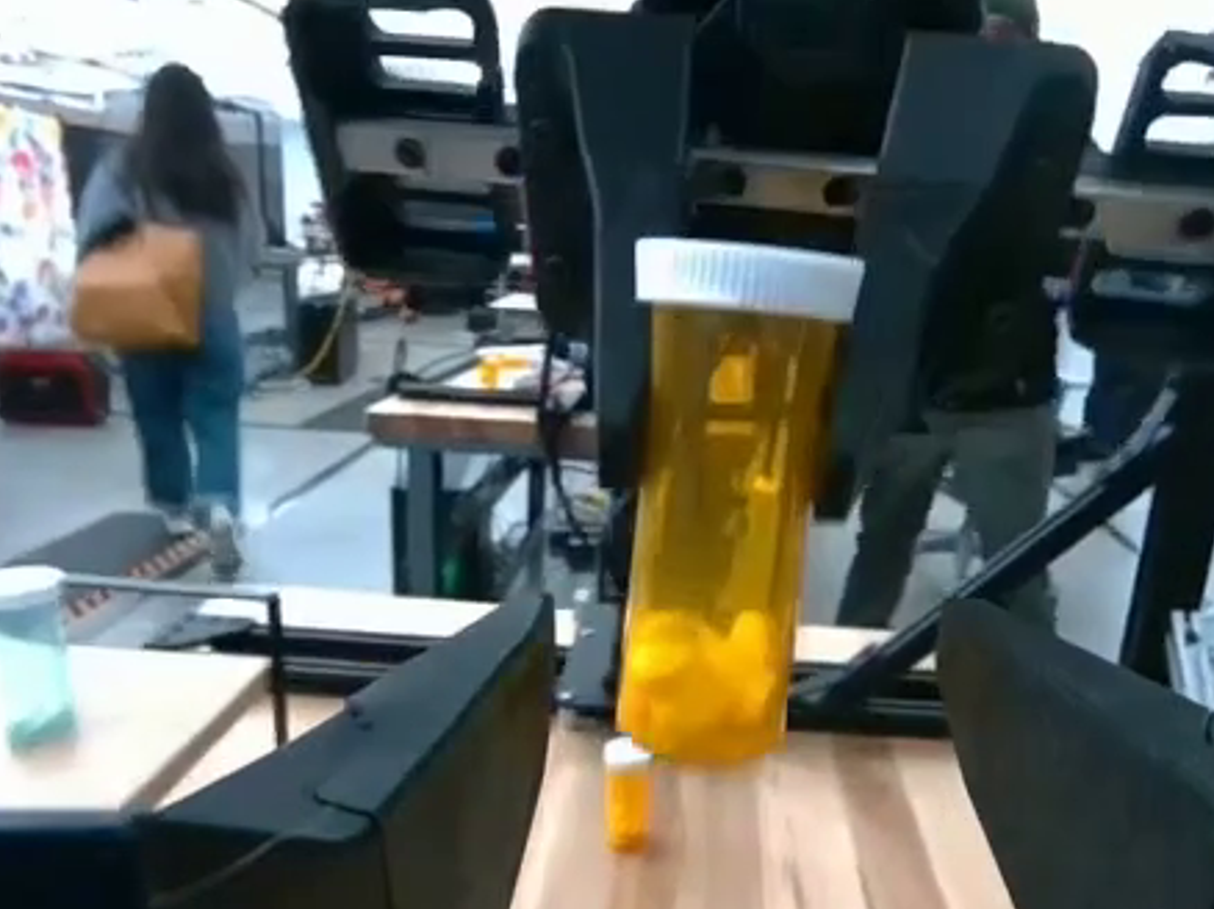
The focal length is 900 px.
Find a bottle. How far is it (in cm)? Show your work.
Position in the image: (20, 588)
Edges: (17, 566), (31, 746)
Span in pixels = √((31 - 17)² + (746 - 566)²) = 181 px
Actual span ≈ 6.6 cm
Distance from the camera = focal length × actual span / span in pixels = 900 × 6.6 / 181 = 32.8 cm
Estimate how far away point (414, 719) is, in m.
0.071
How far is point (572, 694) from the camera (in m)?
0.638
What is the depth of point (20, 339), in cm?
442.4
